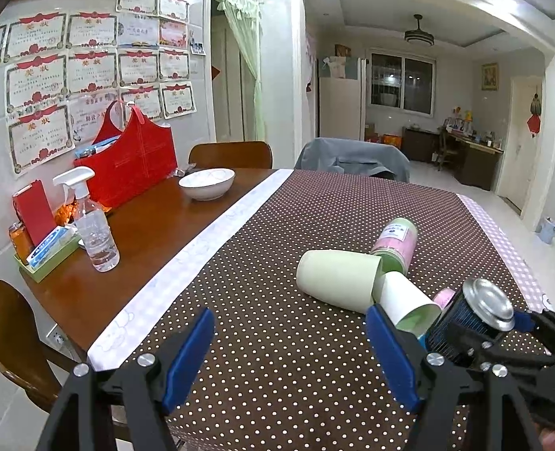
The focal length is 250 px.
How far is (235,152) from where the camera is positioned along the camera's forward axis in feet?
3.52

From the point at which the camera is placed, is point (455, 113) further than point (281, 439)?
Yes

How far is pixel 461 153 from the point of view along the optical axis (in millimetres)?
3010

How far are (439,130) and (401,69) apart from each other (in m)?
1.42

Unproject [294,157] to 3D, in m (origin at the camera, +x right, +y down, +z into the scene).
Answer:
(0.166, -0.694, 2.447)

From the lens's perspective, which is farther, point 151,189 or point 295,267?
point 151,189

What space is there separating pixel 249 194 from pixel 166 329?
0.46m

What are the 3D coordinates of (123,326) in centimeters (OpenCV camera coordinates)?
(-22.7, 14.0, 28.5)

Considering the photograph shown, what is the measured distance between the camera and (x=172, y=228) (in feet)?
1.76

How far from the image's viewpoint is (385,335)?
86 millimetres

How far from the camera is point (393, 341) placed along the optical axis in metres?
0.08

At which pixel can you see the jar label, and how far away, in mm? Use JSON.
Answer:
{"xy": [396, 231], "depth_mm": 362}

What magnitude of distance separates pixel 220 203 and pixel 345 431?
0.58 m

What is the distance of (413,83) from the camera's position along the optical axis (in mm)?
3723

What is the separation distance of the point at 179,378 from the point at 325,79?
3986 mm

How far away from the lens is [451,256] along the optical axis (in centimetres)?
39.6

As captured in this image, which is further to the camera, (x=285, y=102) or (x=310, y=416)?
(x=285, y=102)

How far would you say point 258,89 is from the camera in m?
2.10
